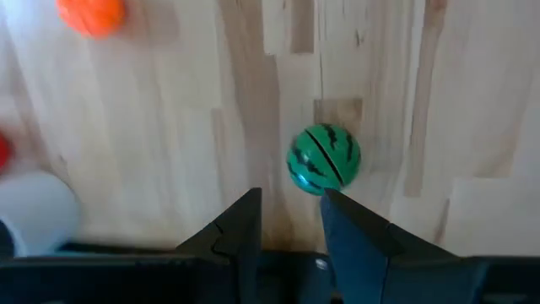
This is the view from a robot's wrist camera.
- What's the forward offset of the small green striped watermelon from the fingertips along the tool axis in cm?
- 10.4 cm
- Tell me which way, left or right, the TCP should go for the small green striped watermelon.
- right
